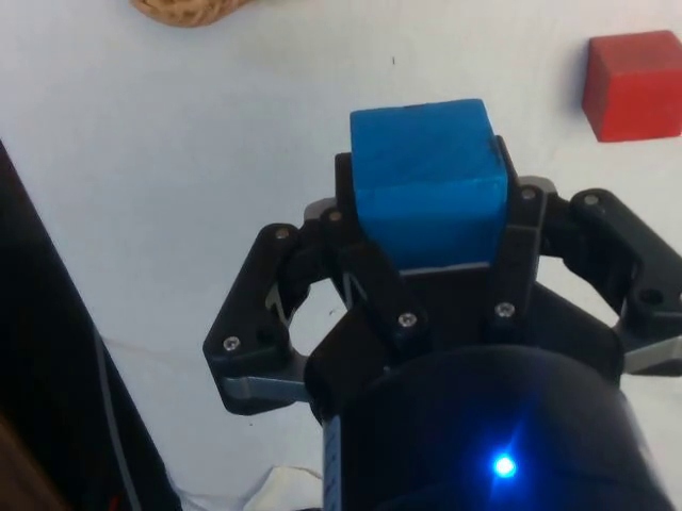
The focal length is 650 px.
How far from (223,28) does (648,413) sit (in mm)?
564

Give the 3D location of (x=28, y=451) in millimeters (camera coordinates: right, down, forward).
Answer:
(-427, 251, 888)

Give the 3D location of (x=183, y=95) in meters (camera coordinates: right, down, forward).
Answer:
(-0.111, -0.120, 0.455)

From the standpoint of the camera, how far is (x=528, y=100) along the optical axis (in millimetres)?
445

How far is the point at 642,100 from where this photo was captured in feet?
1.274

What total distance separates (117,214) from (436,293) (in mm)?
434

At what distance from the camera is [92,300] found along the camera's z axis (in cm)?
60.4

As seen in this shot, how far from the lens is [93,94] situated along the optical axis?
458mm

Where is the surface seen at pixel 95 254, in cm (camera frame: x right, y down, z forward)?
(-21.5, -1.0, 56.5)

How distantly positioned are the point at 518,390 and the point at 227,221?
0.442 meters

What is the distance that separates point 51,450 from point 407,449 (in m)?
1.238

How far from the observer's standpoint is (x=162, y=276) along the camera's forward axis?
579 millimetres

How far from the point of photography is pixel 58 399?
1355mm

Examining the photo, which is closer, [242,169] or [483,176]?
[483,176]

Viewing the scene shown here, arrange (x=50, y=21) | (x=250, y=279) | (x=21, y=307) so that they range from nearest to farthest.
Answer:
1. (x=250, y=279)
2. (x=50, y=21)
3. (x=21, y=307)

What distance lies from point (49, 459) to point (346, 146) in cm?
97.1

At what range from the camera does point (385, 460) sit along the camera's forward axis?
4.26 inches

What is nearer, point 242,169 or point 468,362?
point 468,362

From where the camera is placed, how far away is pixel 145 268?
573 mm

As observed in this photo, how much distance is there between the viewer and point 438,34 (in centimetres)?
41.6

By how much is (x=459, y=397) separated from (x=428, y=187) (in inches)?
2.99

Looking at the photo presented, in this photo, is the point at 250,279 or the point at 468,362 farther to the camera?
the point at 250,279

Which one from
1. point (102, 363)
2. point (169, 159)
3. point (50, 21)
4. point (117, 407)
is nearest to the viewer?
point (50, 21)
